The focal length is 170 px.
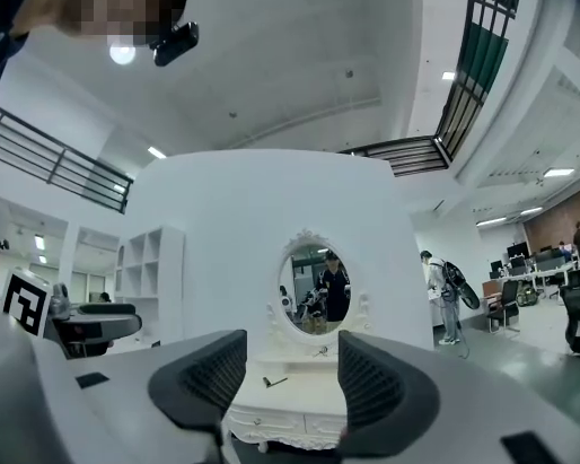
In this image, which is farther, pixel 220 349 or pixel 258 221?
pixel 258 221

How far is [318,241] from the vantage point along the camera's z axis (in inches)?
43.13

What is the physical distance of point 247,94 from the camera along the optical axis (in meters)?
3.978

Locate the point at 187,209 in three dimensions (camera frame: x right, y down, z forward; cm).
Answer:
(-115.7, -27.4, 176.8)

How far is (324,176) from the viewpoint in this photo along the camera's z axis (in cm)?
128.9

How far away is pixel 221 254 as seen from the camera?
138.8 cm

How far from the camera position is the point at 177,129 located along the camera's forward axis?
4.436 metres

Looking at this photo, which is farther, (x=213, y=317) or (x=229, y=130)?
(x=229, y=130)

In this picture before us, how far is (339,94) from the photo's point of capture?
12.929ft

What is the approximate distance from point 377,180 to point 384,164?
0.538 feet

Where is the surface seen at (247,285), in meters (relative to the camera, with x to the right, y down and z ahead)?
(-0.320, 0.398, 1.221)

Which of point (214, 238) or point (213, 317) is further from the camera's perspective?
point (214, 238)

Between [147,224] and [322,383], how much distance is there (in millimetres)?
2798

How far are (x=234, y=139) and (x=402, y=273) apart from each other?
19.651 feet

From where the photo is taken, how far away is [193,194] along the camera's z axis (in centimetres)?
180.9

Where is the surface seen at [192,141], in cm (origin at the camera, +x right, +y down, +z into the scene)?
(-325.1, -310.9, 500.1)

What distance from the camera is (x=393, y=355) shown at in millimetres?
64

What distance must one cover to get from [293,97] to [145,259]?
5034 millimetres

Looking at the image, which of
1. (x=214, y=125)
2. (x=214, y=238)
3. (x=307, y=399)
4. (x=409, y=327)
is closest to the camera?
(x=307, y=399)

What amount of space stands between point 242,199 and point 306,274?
87.7cm

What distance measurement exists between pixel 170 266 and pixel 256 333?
1.037m

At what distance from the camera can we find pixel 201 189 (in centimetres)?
178.3

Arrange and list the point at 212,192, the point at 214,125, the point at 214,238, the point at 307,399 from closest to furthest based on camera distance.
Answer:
the point at 307,399 → the point at 214,238 → the point at 212,192 → the point at 214,125
